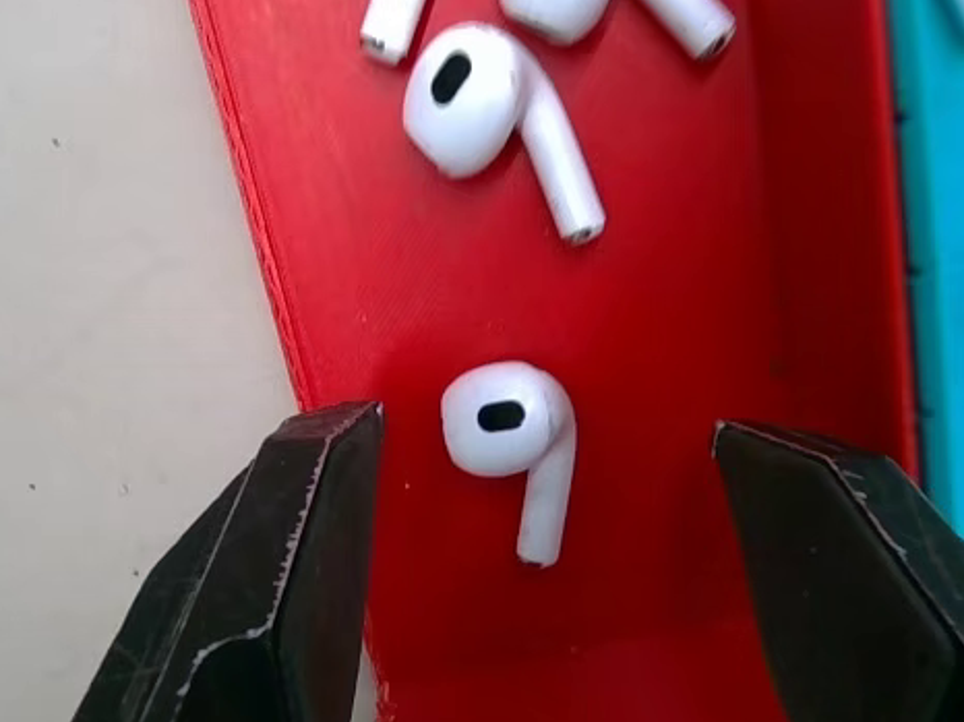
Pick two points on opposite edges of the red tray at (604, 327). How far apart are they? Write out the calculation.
True size ≈ 7.9 cm
Edge pixels: (288, 351), (903, 305)
Size in pixels = sqrt((903 - 288)^2 + (351 - 305)^2) = 617 px
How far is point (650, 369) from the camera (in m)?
0.119
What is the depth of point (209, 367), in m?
0.117
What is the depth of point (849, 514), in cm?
7.3
